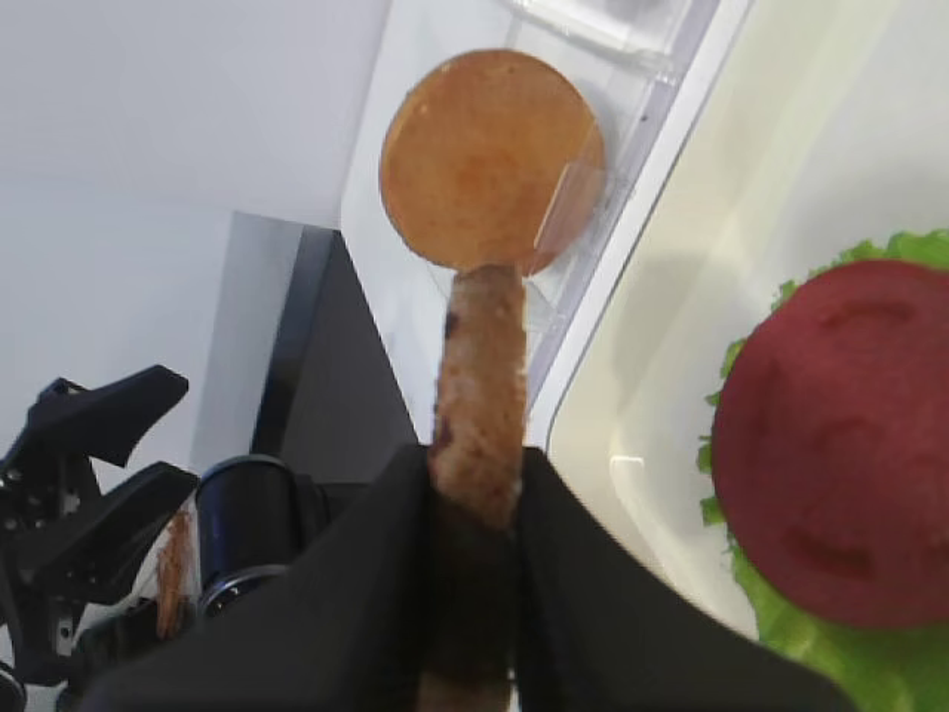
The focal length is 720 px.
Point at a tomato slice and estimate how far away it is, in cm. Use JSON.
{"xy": [832, 429], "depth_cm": 17.5}
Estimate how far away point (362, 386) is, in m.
0.653
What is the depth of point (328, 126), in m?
0.722
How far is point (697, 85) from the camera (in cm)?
27.7
